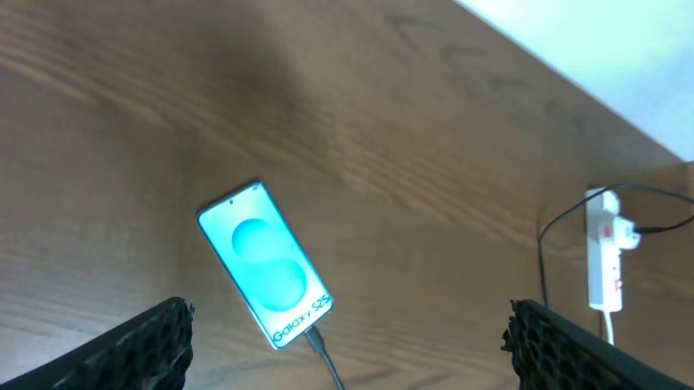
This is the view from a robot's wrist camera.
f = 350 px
Q: Compute the distance along the gripper's forward axis from the finger tips to the phone. Answer in millimetres. Roughly is fine. Answer in JSON.
A: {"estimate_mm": 196}
Q: Would the gripper have to move left or right to meet the phone? Answer in JSON.
A: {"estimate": "left"}
